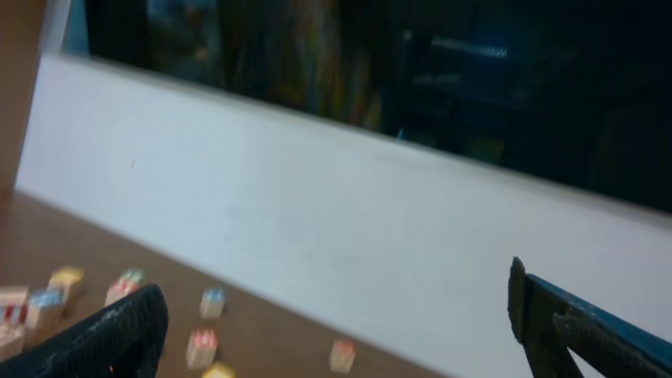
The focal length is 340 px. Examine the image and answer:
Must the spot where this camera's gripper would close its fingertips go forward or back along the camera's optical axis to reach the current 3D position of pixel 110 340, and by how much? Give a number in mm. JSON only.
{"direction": "back", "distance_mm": 25}

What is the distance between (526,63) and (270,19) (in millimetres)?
500

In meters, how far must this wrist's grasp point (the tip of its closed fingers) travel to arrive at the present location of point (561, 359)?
0.057

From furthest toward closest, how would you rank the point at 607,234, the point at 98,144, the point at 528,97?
the point at 98,144
the point at 528,97
the point at 607,234

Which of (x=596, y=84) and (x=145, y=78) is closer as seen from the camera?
(x=596, y=84)

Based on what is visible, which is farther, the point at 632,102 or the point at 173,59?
the point at 173,59

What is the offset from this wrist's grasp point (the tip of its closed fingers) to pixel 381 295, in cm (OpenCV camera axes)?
(9.1, 16.5, 53.6)

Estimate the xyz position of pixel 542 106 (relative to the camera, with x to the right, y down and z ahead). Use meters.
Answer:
(0.361, -0.139, 0.582)

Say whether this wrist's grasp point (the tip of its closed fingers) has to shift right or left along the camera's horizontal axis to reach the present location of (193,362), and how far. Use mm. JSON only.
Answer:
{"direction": "left", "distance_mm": 183}

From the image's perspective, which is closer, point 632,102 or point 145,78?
point 632,102

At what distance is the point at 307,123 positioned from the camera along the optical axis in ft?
2.171

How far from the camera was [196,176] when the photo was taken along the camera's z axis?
731 millimetres

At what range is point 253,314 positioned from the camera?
62.2 cm

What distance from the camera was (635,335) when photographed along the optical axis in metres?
0.063

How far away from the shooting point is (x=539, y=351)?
8.4 cm

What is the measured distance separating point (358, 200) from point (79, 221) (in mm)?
669

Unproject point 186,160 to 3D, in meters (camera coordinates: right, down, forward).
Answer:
(-0.317, -0.060, 0.737)

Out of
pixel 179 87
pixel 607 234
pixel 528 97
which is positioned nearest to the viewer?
pixel 607 234

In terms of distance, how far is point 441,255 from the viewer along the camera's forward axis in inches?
23.68

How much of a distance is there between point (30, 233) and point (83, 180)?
0.184m

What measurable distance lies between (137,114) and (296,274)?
51.2cm

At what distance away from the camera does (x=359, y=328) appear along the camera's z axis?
25.35 inches

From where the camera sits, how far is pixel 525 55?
58.7 centimetres

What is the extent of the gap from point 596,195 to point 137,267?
84.0cm

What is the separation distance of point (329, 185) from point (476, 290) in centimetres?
32.0

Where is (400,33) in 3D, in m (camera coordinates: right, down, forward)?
(0.128, -0.291, 0.640)

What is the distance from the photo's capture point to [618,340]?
0.203 ft
